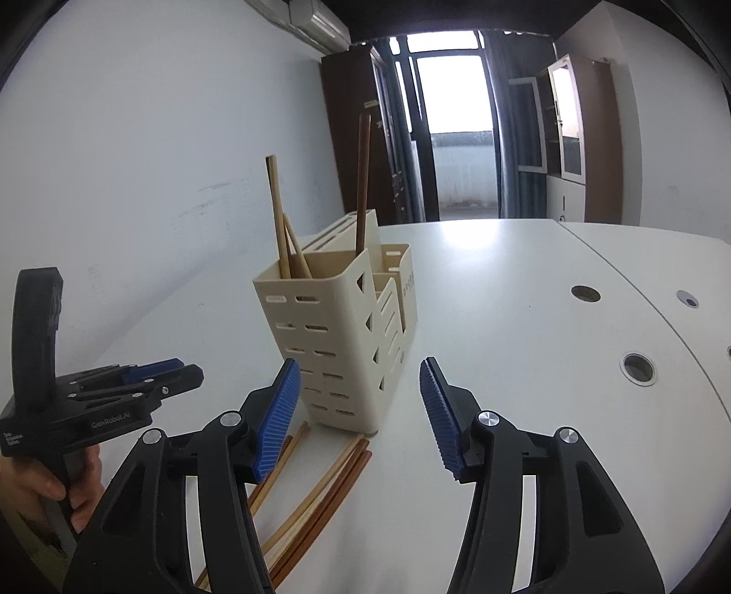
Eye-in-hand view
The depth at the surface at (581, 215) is 1.545 meters.
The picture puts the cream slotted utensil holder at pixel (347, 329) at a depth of 0.181 meters.
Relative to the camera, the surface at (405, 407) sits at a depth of 0.254 meters.
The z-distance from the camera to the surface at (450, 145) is 2.602 meters.
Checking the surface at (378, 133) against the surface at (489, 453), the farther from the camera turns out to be the surface at (378, 133).
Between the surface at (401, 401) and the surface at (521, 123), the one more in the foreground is the surface at (401, 401).
